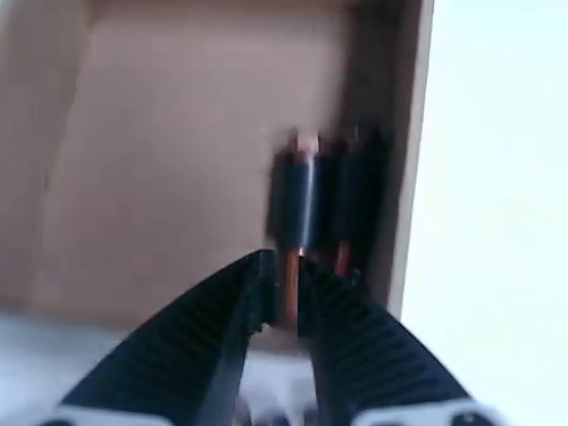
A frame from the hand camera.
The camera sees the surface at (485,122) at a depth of 20.7 centimeters.
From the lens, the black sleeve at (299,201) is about 18.9 centimeters away.
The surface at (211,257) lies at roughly 20.7 centimeters from the camera.
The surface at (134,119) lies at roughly 22.4 centimeters from the camera.
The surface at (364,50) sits 21.8 centimeters from the camera.
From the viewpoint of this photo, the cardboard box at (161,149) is 21.9 centimeters away.
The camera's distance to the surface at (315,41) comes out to 22.2 centimeters.
